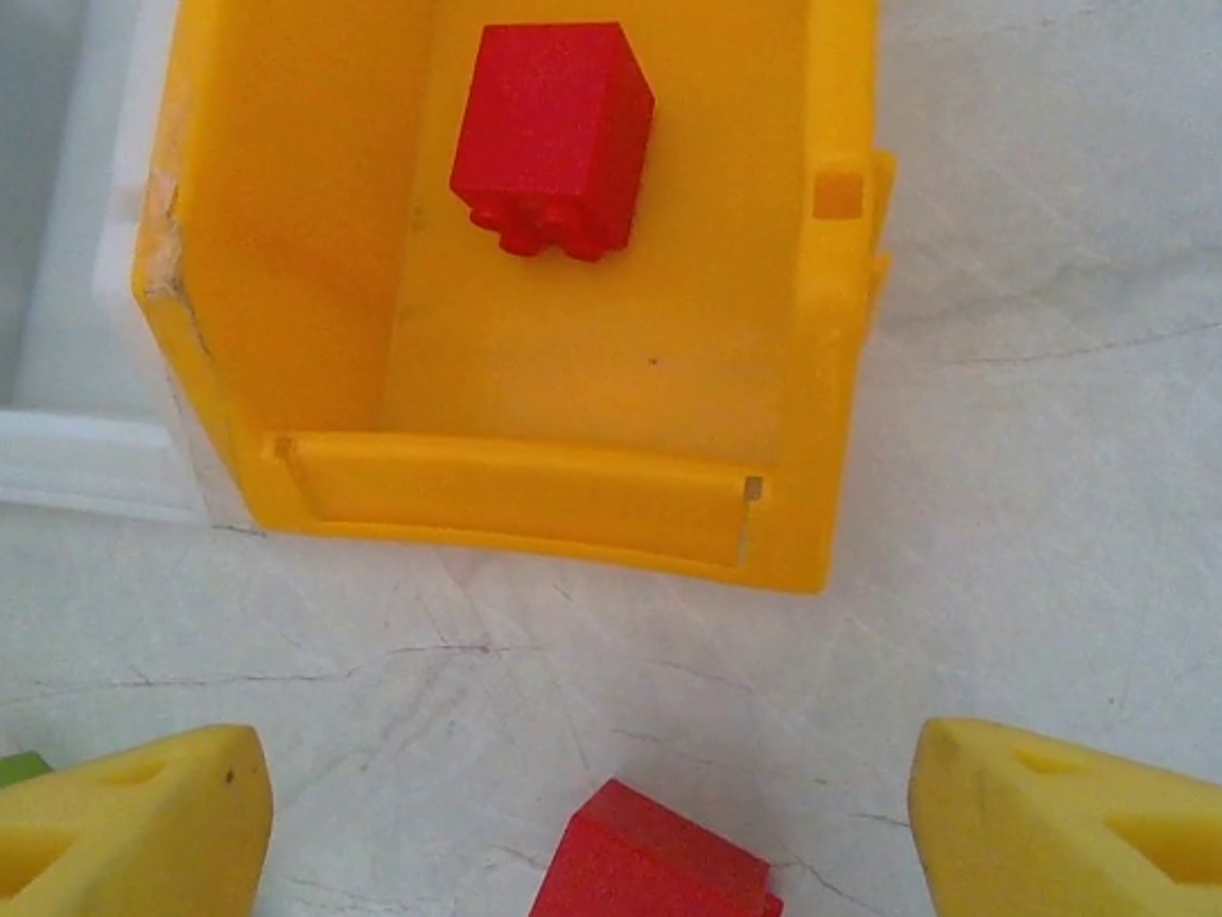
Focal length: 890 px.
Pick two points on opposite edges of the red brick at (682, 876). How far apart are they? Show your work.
Actual size ≈ 4.6 cm
Endpoints: (547, 876), (771, 876)
Size in pixels = 771 - 547 = 224 px
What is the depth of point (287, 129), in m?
0.176
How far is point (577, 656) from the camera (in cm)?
20.4
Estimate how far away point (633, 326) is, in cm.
20.7
